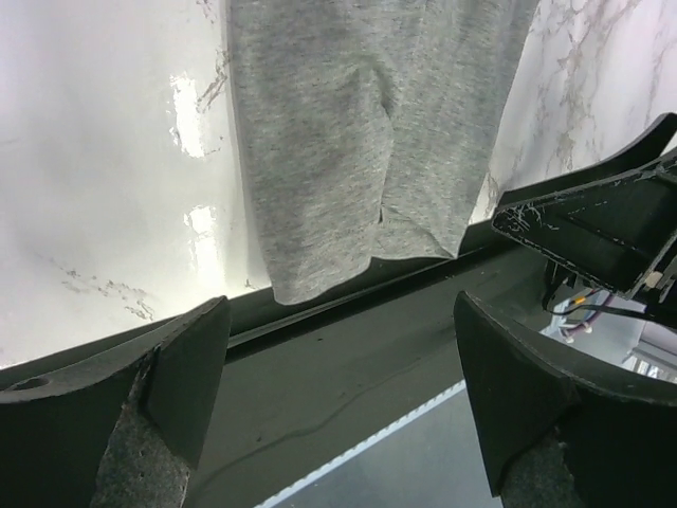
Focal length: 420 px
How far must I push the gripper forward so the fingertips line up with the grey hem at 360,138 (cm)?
8.9 centimeters.
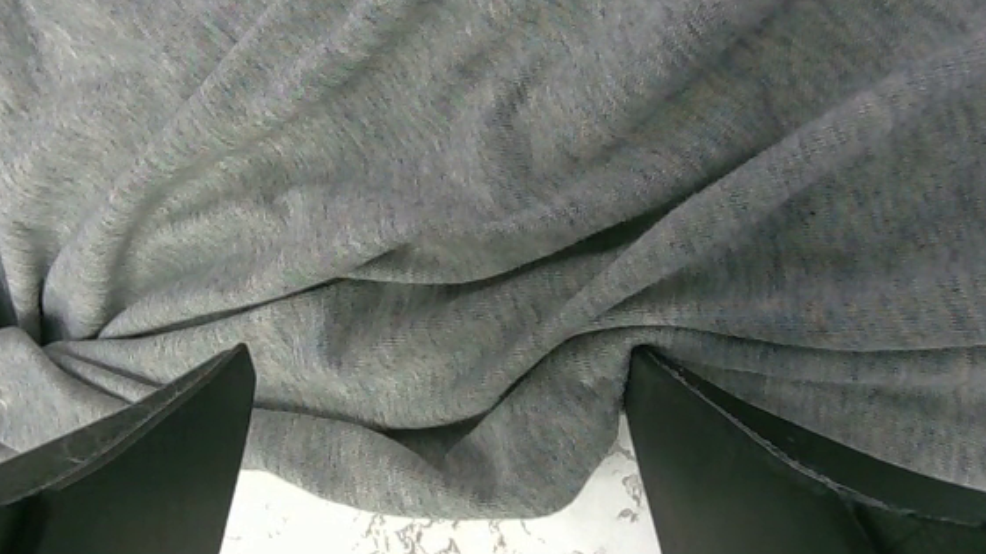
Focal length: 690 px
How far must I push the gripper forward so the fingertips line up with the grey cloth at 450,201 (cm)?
2.6 centimeters.
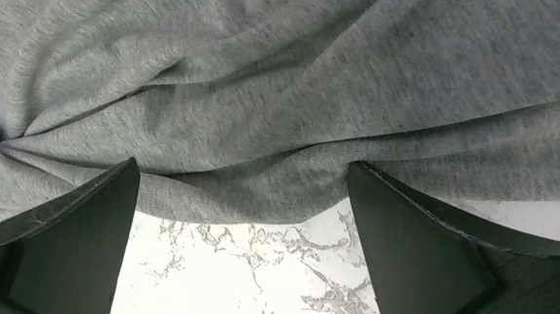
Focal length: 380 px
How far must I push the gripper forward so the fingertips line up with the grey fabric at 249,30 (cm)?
3.8 centimeters.
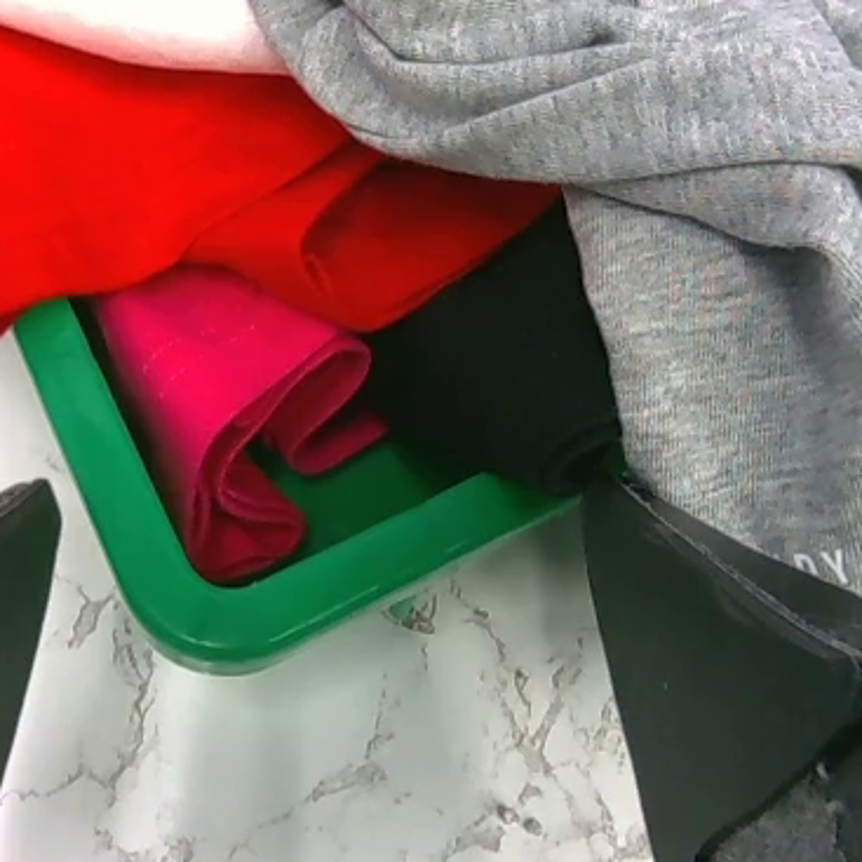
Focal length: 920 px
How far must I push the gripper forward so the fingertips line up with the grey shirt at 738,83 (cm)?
3.1 centimeters.
